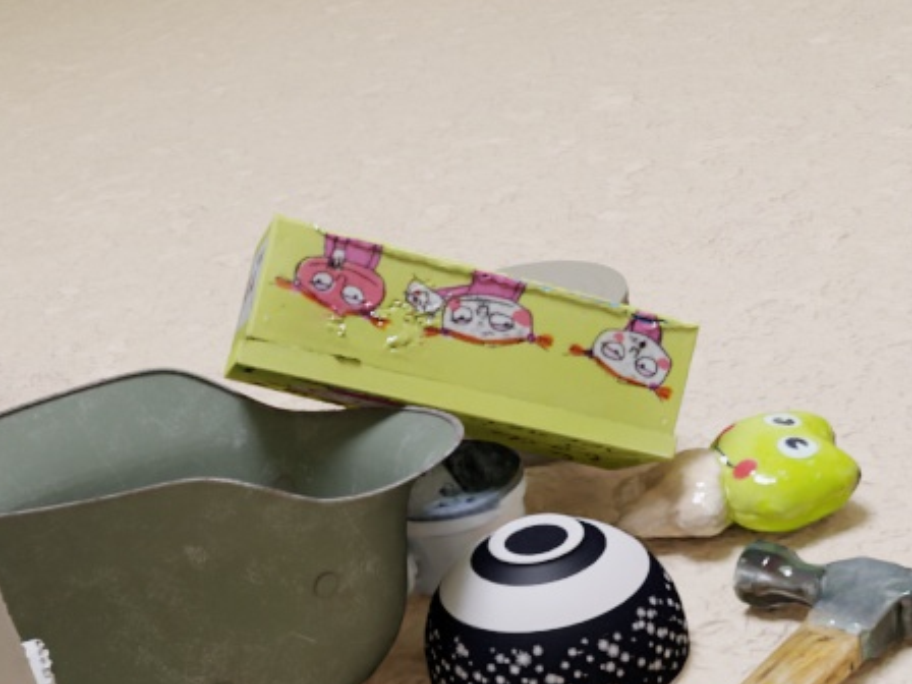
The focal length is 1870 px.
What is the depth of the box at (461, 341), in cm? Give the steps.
Edge pixels: (245, 289), (681, 404)
Actual span ≈ 22.9 cm
Span in pixels = √((681 - 245)² + (404 - 289)²) = 451 px
Distance = focal length · actual span / span in pixels = 1870 · 22.9 / 451 = 95.0 cm
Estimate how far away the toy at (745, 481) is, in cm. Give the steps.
Edge pixels: (625, 503), (852, 495)
Actual span ≈ 11.3 cm
Span in pixels = √((852 - 625)² + (503 - 495)²) = 227 px
Distance = focal length · actual span / span in pixels = 1870 · 11.3 / 227 = 93.1 cm
